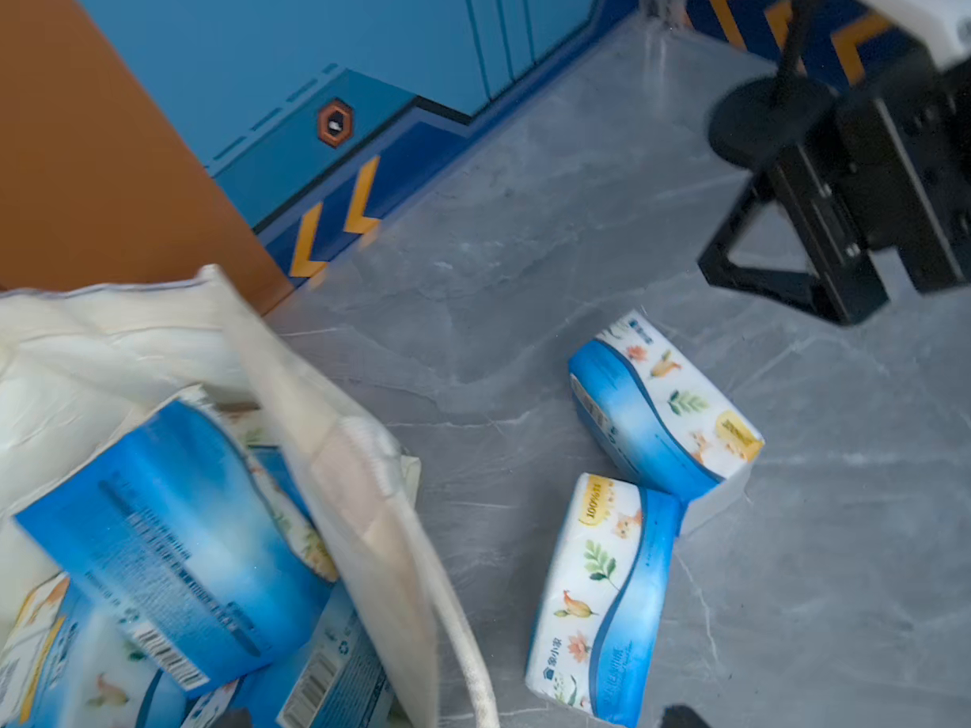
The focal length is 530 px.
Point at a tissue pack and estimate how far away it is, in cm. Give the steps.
Position in the image: (610, 566)
Opposite edges: (545, 587), (660, 612)
Size in the image = sqrt((660 - 545)**2 + (612 - 587)**2) = 118 px
Actual size ~ 6.9 cm
Depth = focal length * actual size / size in the image = 530 * 6.9 / 118 = 31.0 cm
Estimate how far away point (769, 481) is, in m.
0.412
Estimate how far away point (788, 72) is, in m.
0.509
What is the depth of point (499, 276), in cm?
55.8
